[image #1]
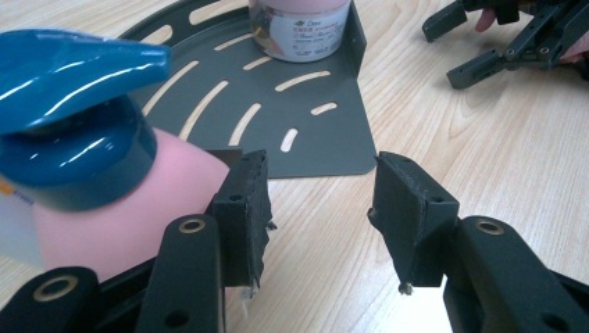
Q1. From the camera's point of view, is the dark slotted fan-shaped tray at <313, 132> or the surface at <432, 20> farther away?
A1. Of the pair the surface at <432, 20> and the dark slotted fan-shaped tray at <313, 132>, the one farther out is the surface at <432, 20>.

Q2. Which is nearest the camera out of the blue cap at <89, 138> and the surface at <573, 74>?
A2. Looking at the blue cap at <89, 138> and the surface at <573, 74>, the camera sits closer to the blue cap at <89, 138>.

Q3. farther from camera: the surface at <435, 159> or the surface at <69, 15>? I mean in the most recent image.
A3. From the camera's viewpoint, the farther of the surface at <435, 159> and the surface at <69, 15> is the surface at <69, 15>.

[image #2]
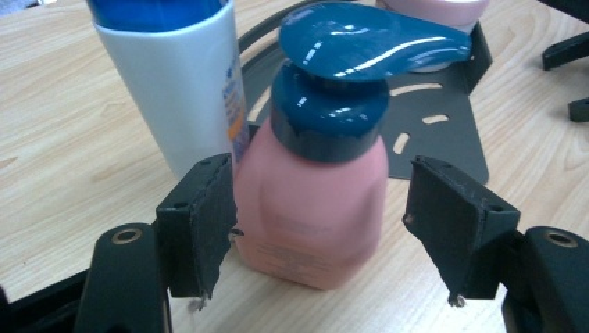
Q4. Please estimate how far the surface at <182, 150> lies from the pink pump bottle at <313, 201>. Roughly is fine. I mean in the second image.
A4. The segment joining the surface at <182, 150> and the pink pump bottle at <313, 201> has a length of 5 cm.

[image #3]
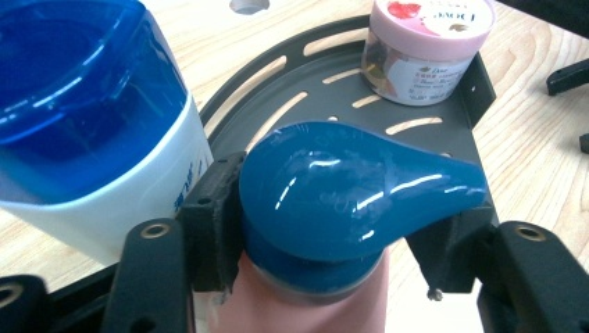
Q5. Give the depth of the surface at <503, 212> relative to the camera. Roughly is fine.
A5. The estimated depth of the surface at <503, 212> from the camera is 22 cm.

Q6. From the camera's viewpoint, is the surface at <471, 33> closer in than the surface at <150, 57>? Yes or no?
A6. No.

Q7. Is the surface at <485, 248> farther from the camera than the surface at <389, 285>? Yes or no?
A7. No.

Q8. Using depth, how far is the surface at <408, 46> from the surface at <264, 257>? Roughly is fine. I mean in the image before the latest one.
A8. The Euclidean distance from the surface at <408, 46> to the surface at <264, 257> measures 12 cm.

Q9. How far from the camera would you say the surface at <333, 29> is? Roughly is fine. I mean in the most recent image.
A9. The surface at <333, 29> sits 29 cm from the camera.

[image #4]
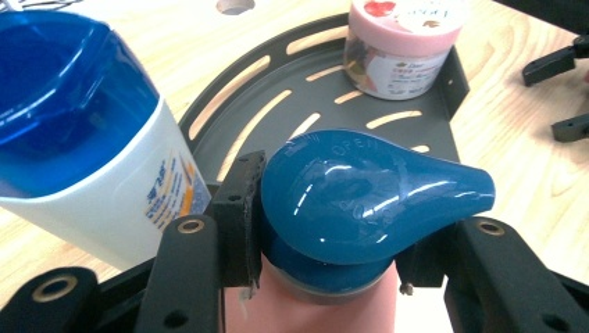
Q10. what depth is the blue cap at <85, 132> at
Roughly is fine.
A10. Looking through the camera, the blue cap at <85, 132> is about 7 cm away.

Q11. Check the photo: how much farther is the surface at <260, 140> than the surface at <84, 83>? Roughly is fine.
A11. Depth-wise, the surface at <260, 140> exceeds the surface at <84, 83> by 19 cm.

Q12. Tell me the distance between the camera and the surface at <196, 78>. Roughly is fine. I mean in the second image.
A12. The image puts the surface at <196, 78> at a depth of 9 cm.

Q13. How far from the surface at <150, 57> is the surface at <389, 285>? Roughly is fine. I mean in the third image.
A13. A straight line from the surface at <389, 285> to the surface at <150, 57> would be 18 cm long.

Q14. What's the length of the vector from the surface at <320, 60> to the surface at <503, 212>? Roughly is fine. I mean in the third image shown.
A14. Taking depth into account, the surface at <320, 60> and the surface at <503, 212> are 21 cm apart.

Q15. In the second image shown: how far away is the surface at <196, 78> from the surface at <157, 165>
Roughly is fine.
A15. The vector from the surface at <157, 165> to the surface at <196, 78> has a length of 16 cm.

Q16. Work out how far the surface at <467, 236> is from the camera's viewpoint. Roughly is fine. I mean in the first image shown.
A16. The camera is separated from the surface at <467, 236> by 7 cm.

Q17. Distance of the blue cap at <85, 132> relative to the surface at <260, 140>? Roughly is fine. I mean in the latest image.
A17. The vector from the surface at <260, 140> to the blue cap at <85, 132> has a length of 19 cm.

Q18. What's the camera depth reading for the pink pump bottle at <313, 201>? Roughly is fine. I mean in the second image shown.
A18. The pink pump bottle at <313, 201> appears at a camera distance of 11 cm.

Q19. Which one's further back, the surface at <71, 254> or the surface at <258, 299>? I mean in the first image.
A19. Of the two, the surface at <71, 254> and the surface at <258, 299>, the farther is the surface at <258, 299>.

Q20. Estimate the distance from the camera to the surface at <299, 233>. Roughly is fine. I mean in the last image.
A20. The z-distance from the camera to the surface at <299, 233> is 7 cm.

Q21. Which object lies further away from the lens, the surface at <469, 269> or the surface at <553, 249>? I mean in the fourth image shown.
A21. When the surface at <469, 269> and the surface at <553, 249> are compared by camera distance, the farther is the surface at <553, 249>.

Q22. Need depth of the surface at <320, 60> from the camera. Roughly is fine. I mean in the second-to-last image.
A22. The surface at <320, 60> has a depth from the camera of 31 cm.

